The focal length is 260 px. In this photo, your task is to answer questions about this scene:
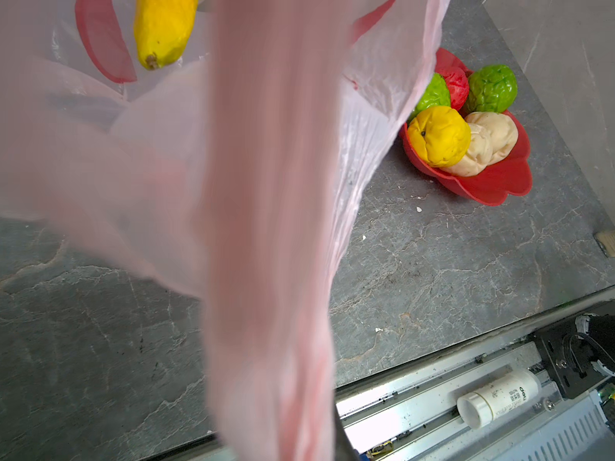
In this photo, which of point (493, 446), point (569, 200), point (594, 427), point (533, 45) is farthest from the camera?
point (533, 45)

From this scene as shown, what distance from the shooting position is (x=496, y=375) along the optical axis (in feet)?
0.984

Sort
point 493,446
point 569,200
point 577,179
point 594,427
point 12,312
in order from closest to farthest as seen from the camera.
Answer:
point 12,312
point 493,446
point 594,427
point 569,200
point 577,179

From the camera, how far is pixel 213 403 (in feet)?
0.653

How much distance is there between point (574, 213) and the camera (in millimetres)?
470

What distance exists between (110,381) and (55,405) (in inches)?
1.19

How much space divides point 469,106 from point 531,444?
1.333ft

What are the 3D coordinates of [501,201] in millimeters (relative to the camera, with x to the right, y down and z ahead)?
(237, -34, 320)

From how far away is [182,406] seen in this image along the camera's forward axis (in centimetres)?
19.5

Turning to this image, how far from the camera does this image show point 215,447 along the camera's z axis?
0.194 meters

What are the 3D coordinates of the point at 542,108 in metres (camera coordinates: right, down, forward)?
(0.523, -0.256, 0.574)

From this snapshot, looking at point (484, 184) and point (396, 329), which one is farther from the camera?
point (484, 184)

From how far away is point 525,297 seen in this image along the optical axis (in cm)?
35.6

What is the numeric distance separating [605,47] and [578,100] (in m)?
0.096

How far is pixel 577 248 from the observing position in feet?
1.432

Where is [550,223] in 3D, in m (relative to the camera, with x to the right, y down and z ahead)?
(0.401, -0.012, 0.434)

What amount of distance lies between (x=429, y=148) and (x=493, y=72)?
18.7 cm

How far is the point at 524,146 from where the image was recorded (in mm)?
386

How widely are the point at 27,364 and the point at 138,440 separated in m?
0.088

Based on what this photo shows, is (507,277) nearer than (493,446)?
No

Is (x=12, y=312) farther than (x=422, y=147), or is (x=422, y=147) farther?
(x=422, y=147)

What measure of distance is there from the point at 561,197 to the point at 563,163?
0.321ft

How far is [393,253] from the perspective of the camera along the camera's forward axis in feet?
0.997
